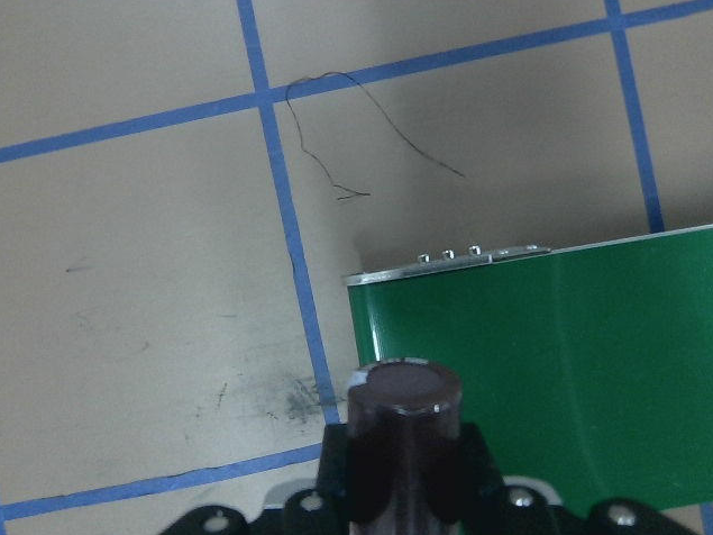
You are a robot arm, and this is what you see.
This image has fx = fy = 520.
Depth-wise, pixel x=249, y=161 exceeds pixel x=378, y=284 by 0.069 meters.
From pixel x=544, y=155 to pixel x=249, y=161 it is 0.199 meters.
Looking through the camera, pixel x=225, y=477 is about 0.359 meters away.
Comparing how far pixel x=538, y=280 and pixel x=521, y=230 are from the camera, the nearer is pixel x=538, y=280.
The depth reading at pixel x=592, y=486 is 0.284 meters.
